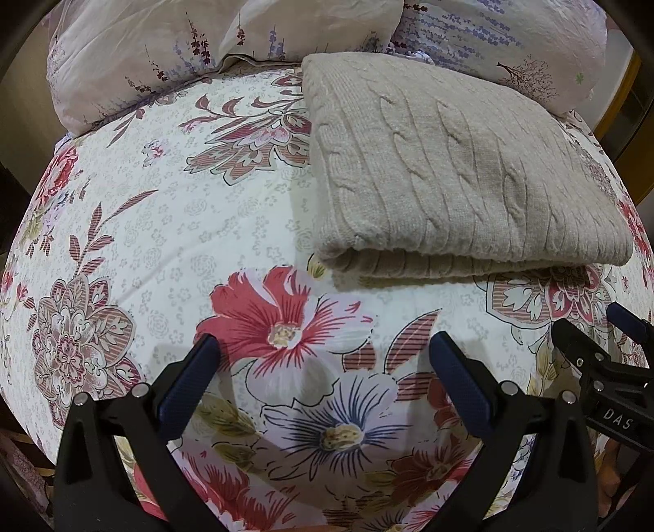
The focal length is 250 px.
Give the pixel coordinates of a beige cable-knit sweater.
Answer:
(457, 172)

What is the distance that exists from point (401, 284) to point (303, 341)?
51mm

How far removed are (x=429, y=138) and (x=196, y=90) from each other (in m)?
0.262

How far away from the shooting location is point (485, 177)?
0.298 feet

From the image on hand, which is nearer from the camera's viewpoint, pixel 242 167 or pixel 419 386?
pixel 419 386

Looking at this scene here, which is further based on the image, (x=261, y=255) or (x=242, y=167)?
(x=242, y=167)

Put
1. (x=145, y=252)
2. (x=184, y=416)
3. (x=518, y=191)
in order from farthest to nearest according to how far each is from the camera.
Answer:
(x=145, y=252), (x=518, y=191), (x=184, y=416)

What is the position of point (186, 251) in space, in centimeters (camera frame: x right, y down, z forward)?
(-7.6, -0.9, 12.0)

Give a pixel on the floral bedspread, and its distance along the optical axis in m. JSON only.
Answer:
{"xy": [171, 228], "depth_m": 0.126}

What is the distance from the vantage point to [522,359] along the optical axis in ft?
0.318

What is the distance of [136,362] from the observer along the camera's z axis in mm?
94

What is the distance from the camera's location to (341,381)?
0.096 metres

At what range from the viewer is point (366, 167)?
0.287 ft

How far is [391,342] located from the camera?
103 mm

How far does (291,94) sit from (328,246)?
181 millimetres

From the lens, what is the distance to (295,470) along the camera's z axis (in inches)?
3.17

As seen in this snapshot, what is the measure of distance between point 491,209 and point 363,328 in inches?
3.03

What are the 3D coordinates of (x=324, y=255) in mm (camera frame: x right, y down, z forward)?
(-1, -5, 91)

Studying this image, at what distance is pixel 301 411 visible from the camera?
9.1 centimetres
